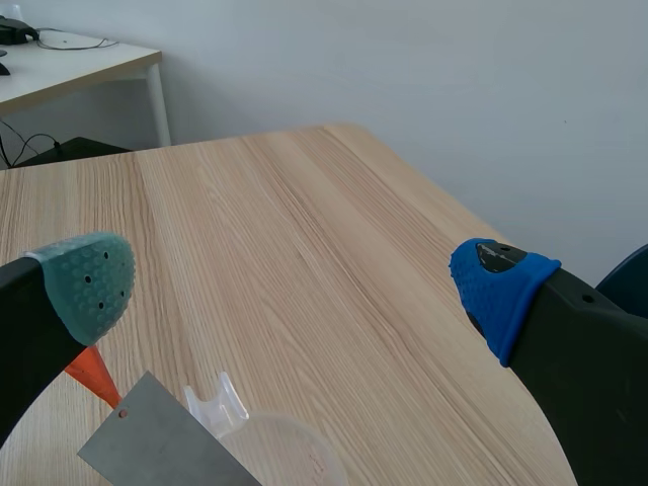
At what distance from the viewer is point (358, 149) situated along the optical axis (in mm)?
675

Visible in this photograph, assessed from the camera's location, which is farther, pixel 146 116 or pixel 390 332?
pixel 146 116

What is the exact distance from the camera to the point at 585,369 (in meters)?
0.071

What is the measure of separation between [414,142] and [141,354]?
0.775 metres

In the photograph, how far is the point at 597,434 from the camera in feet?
0.228

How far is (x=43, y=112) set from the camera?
1194 mm

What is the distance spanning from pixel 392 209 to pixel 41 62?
0.890 m

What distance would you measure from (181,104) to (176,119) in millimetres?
56

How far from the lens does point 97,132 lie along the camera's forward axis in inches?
46.74

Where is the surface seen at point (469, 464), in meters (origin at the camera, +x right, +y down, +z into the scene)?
(0.104, 0.167, 0.293)

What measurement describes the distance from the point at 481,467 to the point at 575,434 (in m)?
0.262

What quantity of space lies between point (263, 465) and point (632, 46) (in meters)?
0.882

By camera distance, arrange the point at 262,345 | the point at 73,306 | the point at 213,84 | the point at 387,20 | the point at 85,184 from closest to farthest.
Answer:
the point at 73,306 → the point at 262,345 → the point at 85,184 → the point at 387,20 → the point at 213,84

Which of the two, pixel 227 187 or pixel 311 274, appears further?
pixel 227 187

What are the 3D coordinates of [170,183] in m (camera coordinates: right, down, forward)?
(-0.223, -0.080, 0.551)

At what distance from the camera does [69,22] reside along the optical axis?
1067 millimetres

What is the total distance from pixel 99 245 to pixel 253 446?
0.249m

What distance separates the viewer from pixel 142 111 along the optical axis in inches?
43.36

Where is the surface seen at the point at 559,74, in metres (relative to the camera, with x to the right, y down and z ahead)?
(0.445, -0.325, 0.761)

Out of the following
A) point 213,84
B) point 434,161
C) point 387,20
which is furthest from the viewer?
point 213,84

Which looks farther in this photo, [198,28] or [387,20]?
[198,28]

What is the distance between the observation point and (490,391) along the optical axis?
341 millimetres

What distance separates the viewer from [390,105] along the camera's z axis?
910 millimetres
